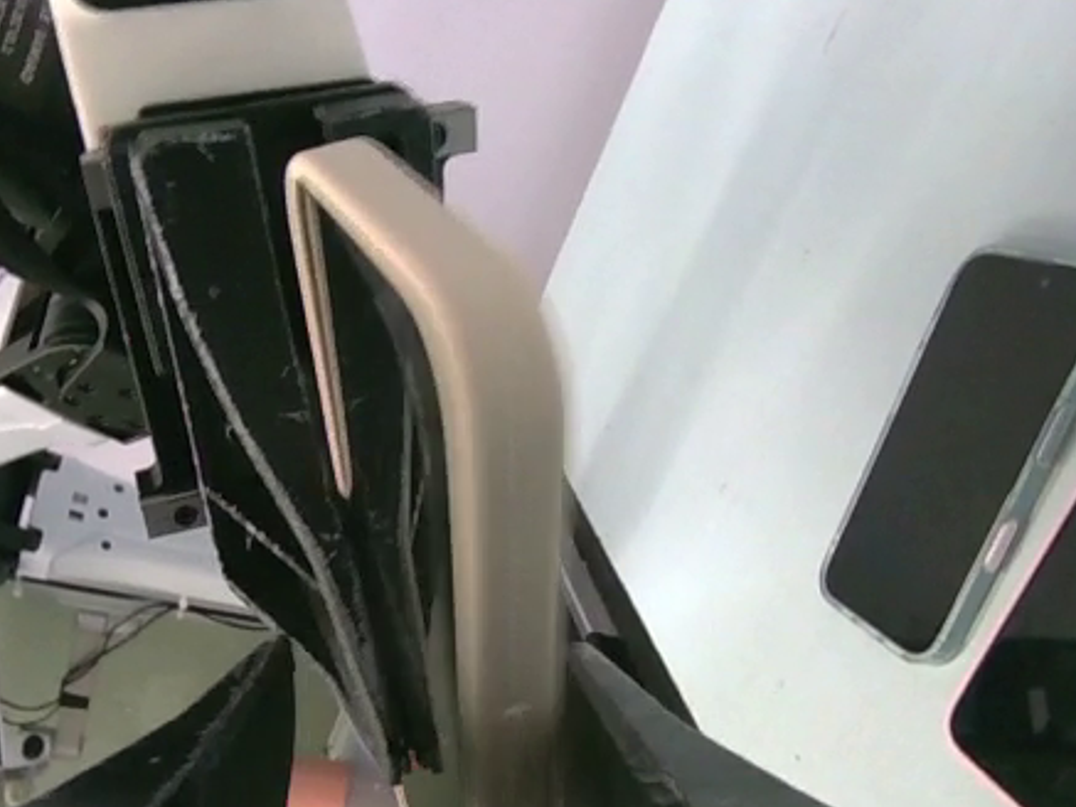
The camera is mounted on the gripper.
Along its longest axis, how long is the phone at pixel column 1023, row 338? Best guess, 14.6 centimeters.
